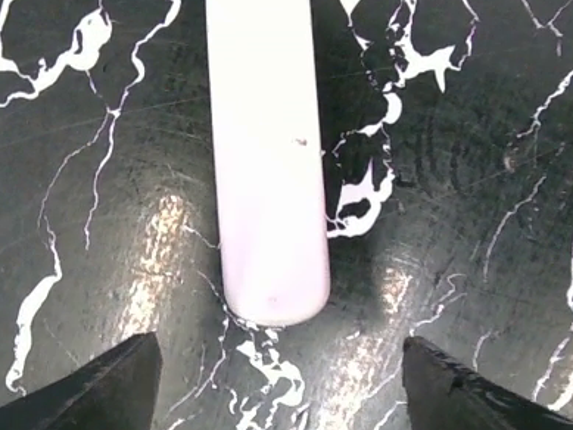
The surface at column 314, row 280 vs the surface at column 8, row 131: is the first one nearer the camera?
Yes.
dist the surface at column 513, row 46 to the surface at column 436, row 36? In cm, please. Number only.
2.6
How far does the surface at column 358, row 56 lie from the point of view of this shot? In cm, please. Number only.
19.6
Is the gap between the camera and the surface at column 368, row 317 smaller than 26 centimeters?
Yes.
